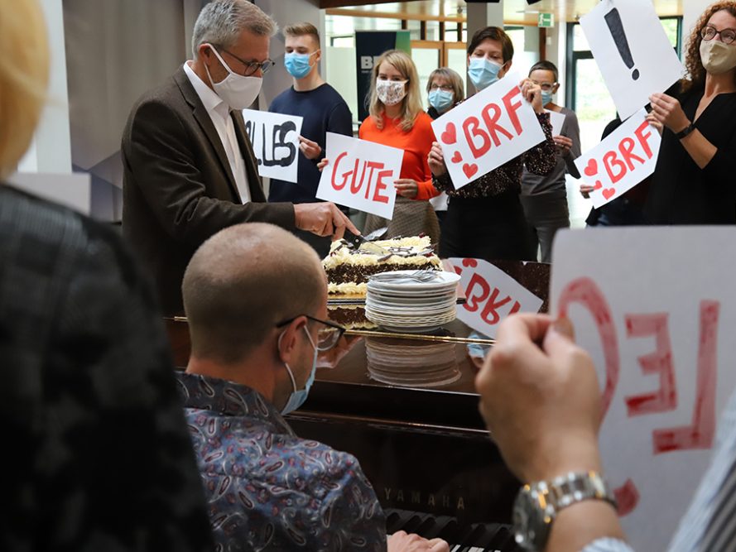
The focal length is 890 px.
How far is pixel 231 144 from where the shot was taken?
3.32 m

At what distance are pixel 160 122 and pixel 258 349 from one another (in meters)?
1.63

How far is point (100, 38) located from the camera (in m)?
6.35

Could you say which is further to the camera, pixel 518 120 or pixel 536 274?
pixel 518 120

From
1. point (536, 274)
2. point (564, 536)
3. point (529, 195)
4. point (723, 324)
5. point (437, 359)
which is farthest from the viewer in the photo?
point (529, 195)

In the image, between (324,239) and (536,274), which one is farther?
(324,239)

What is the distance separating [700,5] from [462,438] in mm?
4230

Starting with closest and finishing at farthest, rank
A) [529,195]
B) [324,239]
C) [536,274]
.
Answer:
[536,274], [324,239], [529,195]

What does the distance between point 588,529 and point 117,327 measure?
0.44 m

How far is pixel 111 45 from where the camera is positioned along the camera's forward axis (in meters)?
6.42

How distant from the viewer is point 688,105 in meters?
3.66

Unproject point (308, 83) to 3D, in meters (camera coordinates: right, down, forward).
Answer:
(-0.34, -1.11, 5.12)

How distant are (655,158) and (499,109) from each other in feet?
2.22

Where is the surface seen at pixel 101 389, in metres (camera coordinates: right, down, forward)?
(-0.16, 0.07, 0.55)

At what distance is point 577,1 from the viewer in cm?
1443

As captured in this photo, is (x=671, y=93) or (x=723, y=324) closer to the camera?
(x=723, y=324)

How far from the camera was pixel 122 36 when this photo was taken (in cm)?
651

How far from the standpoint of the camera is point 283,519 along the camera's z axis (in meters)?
1.36

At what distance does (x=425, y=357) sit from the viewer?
86.4 inches

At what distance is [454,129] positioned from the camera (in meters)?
3.90

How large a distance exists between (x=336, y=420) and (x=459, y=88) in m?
4.05

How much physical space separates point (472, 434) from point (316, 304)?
1.52ft

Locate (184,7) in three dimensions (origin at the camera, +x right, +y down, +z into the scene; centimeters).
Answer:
(-143, -209, 690)
